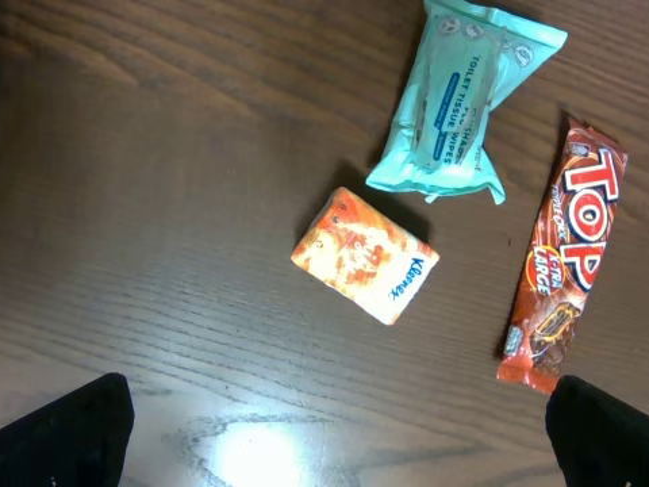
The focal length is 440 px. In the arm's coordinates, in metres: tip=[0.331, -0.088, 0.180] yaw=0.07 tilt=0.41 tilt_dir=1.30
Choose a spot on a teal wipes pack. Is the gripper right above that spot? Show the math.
Teal wipes pack: pixel (486, 48)
Going straight down, the gripper lands at: (293, 276)
Offset right in the image ≈ 0.103 m
Offset up in the image ≈ 0.132 m
Image right, in the arm's axes = (cos(yaw), sin(yaw)) = (cos(0.07), sin(0.07)) = (0.998, 0.070)
Image up, in the arm's axes = (-sin(yaw), cos(yaw)) = (-0.070, 0.998)
Move = offset right × image right + offset up × image up = 0.103 × (0.998, 0.070) + 0.132 × (-0.070, 0.998) = (0.094, 0.139) m
New position = tip + move = (0.331, -0.088) + (0.094, 0.139) = (0.425, 0.051) m
Length of the move = √(0.094² + 0.139²) = 0.168 m
Lined up (within 0.02 m)? 0.168 ≥ 0.02, so no
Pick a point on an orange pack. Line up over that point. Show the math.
Orange pack: pixel (358, 252)
Going straight down, the gripper lands at: (293, 276)
Offset right in the image ≈ 0.037 m
Offset up in the image ≈ 0.018 m
Image right, in the arm's axes = (cos(yaw), sin(yaw)) = (cos(0.07), sin(0.07)) = (0.998, 0.070)
Image up, in the arm's axes = (-sin(yaw), cos(yaw)) = (-0.070, 0.998)
Move = offset right × image right + offset up × image up = 0.037 × (0.998, 0.070) + 0.018 × (-0.070, 0.998) = (0.036, 0.021) m
New position = tip + move = (0.331, -0.088) + (0.036, 0.021) = (0.367, -0.067) m
Length of the move = √(0.036² + 0.021²) = 0.042 m
Lined up already (within 0.02 m)? 0.042 ≥ 0.02, so no
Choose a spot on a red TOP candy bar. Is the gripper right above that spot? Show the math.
Red TOP candy bar: pixel (579, 209)
Going straight down, the gripper lands at: (293, 276)
Offset right in the image ≈ 0.184 m
Offset up in the image ≈ 0.045 m
Image right, in the arm's axes = (cos(yaw), sin(yaw)) = (cos(0.07), sin(0.07)) = (0.998, 0.070)
Image up, in the arm's axes = (-sin(yaw), cos(yaw)) = (-0.070, 0.998)
Move = offset right × image right + offset up × image up = 0.184 × (0.998, 0.070) + 0.045 × (-0.070, 0.998) = (0.180, 0.058) m
New position = tip + move = (0.331, -0.088) + (0.180, 0.058) = (0.511, -0.030) m
Length of the move = √(0.180² + 0.058²) = 0.189 m
Lined up (within 0.02 m)? 0.189 ≥ 0.02, so no
